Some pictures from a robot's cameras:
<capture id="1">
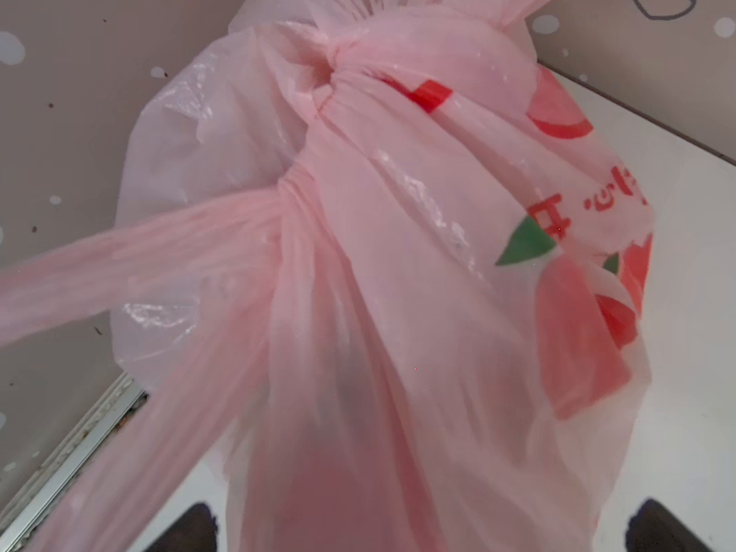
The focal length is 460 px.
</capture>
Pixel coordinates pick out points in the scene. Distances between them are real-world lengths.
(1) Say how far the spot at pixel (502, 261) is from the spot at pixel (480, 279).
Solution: 6 millimetres
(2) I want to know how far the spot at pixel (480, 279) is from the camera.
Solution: 98 millimetres
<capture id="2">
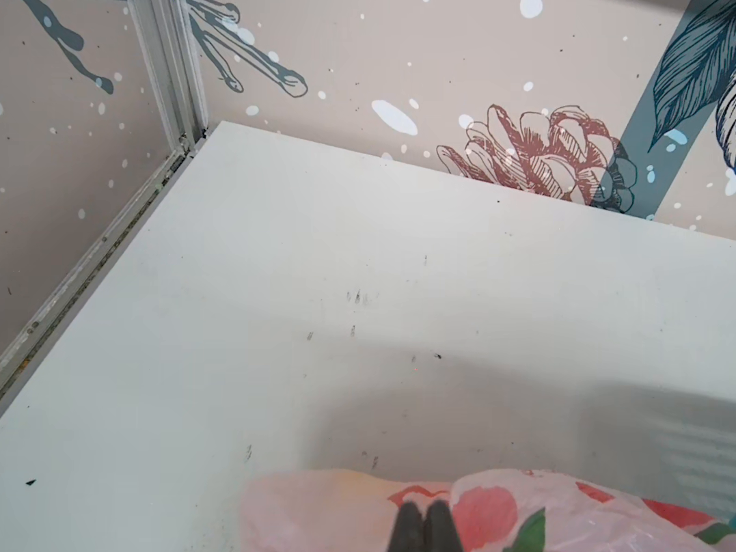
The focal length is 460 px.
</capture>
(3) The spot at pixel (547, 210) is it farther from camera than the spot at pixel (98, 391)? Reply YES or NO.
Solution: YES
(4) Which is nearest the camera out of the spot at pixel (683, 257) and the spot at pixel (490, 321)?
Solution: The spot at pixel (490, 321)
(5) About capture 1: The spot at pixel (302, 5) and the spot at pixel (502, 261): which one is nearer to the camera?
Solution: The spot at pixel (502, 261)
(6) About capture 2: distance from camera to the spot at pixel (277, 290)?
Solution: 475 millimetres
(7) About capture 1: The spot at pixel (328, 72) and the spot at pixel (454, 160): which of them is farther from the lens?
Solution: The spot at pixel (328, 72)
